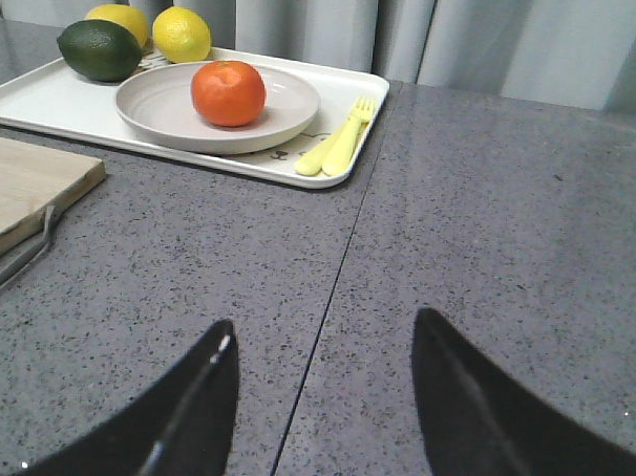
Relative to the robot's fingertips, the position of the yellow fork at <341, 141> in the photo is higher.
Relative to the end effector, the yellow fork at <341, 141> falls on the right.
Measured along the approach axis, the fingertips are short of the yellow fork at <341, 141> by 374 millimeters.
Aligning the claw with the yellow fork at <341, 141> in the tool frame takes 18 millimeters right and 34 millimeters down.
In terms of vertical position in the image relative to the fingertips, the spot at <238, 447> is further down.
